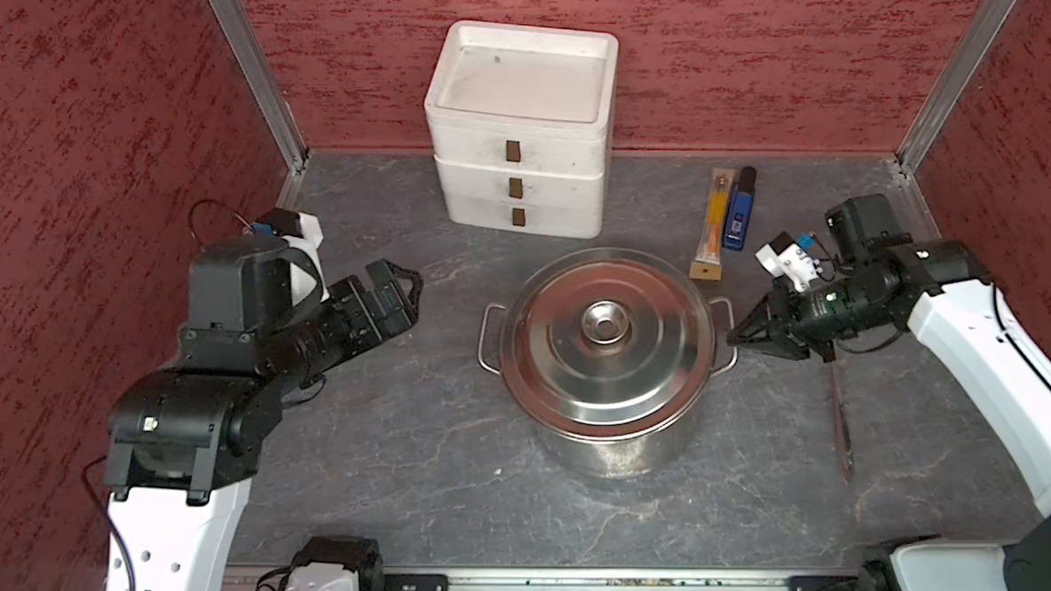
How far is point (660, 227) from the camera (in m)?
1.125
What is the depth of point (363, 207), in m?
1.157
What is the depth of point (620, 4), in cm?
102.3
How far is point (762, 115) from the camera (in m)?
1.206
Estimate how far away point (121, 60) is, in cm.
79.5
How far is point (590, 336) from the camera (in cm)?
76.5
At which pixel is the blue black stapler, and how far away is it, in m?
(740, 212), 1.086 m
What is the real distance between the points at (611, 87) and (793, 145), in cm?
48.0
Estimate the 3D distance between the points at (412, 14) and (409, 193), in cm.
31.7
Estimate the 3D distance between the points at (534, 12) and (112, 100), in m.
0.584
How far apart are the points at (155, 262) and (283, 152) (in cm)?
41.7
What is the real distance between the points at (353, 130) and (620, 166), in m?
0.518
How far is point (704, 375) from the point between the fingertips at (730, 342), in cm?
5.3
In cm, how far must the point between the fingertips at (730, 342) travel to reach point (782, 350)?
7.7
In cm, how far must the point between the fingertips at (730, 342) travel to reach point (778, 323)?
10.3
